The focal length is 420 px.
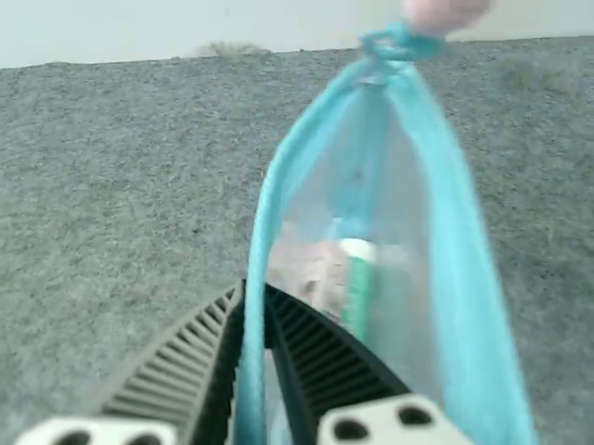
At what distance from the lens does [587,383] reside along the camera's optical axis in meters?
0.19

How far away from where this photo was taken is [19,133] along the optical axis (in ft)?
1.44

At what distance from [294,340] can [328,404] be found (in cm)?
2.0

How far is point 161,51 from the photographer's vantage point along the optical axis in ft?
1.88

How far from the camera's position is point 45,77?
512mm

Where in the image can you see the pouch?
[390, 185]

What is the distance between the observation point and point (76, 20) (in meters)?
0.53

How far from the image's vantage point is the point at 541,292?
0.22 m

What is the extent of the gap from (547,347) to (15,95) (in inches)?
22.57

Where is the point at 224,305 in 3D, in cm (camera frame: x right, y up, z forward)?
(-1.9, -2.0, 11.2)

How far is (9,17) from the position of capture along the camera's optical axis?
1.710ft

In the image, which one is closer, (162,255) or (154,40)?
(162,255)

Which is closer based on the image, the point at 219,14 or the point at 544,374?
the point at 544,374

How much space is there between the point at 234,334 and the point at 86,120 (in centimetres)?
41.8

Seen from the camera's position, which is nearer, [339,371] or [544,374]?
[339,371]

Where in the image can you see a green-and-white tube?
(355, 279)

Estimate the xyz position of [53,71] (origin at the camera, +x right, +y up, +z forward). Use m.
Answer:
(-0.297, 0.196, 0.518)

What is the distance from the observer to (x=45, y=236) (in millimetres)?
302

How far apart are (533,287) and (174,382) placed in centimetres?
20.7
